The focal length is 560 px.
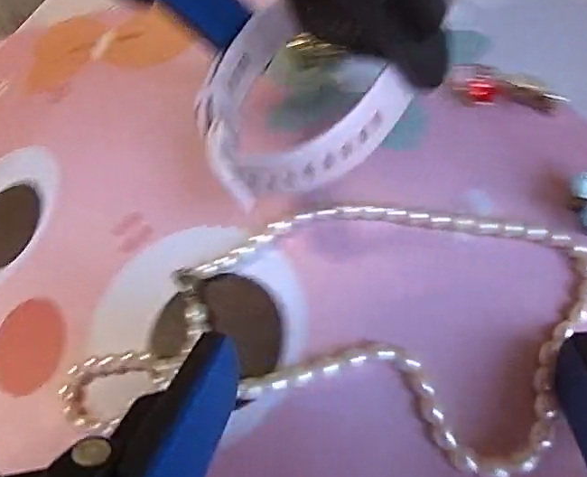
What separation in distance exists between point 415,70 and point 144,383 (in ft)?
0.358

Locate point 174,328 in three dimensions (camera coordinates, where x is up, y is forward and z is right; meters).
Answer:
(-0.026, 0.154, -0.034)

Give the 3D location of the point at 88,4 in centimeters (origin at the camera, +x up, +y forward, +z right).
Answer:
(12.6, 27.6, -12.0)

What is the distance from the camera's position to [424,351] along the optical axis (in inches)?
5.10

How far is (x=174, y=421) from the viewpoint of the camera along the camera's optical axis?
0.087m

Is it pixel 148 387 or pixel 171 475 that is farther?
pixel 148 387

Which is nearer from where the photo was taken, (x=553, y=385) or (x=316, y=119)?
(x=553, y=385)

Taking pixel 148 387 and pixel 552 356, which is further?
pixel 148 387

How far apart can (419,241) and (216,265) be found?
0.191ft

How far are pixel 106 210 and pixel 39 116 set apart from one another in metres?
0.083

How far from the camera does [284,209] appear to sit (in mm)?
164

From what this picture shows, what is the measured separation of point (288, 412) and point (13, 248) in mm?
127

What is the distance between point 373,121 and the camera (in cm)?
12.7

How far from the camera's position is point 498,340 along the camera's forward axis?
4.91 inches

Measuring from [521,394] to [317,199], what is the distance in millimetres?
80

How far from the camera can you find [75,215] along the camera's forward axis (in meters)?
0.189

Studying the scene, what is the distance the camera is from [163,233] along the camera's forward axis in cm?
17.3

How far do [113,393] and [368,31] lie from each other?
0.385ft

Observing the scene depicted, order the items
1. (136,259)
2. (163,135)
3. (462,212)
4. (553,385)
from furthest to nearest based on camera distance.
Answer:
(163,135) → (136,259) → (462,212) → (553,385)

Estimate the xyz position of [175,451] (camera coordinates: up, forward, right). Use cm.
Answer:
(-3.4, 8.3, -2.0)

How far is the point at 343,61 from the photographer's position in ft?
0.624

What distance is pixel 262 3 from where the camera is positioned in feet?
0.740

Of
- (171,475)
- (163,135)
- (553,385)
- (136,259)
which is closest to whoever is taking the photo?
(171,475)
